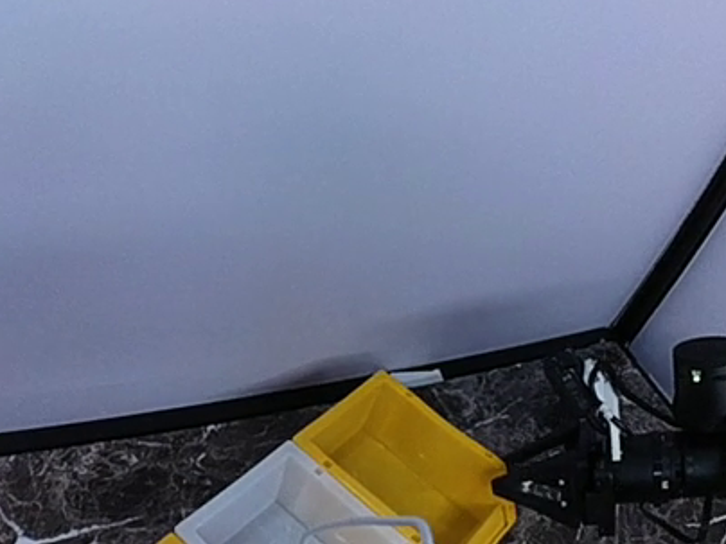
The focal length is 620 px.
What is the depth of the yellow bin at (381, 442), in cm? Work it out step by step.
Actual size ≈ 18.2 cm
Opposite edges: (342, 401), (498, 542)
Size in the image = sqrt((498 - 342)^2 + (542 - 401)^2) = 210 px
Depth = focal length * actual size / size in the image = 620 * 18.2 / 210 = 53.7 cm
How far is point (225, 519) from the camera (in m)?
0.426
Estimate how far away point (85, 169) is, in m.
0.351
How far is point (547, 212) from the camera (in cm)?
62.2
